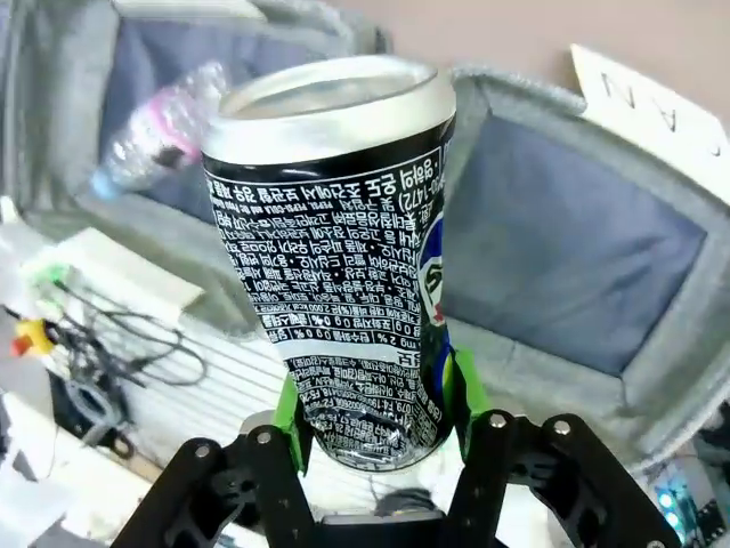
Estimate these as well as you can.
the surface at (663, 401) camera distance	0.28 metres.
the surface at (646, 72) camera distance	0.22 metres.
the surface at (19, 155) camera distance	0.27 metres.
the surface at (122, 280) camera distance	0.28 metres.
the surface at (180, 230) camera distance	0.34 metres.
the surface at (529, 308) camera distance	0.32 metres.
